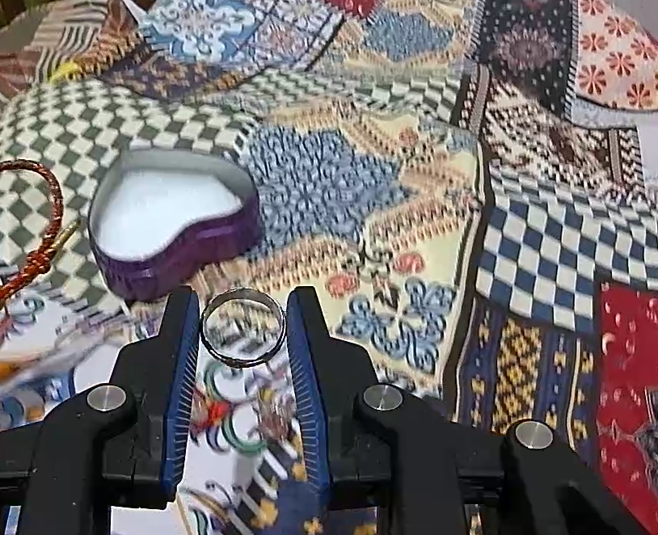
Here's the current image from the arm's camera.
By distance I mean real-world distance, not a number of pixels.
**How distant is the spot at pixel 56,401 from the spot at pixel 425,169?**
Somewhere around 0.255 m.

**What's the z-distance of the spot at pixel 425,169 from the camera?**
0.321 m, roughly.

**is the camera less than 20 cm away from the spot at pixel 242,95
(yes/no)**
No

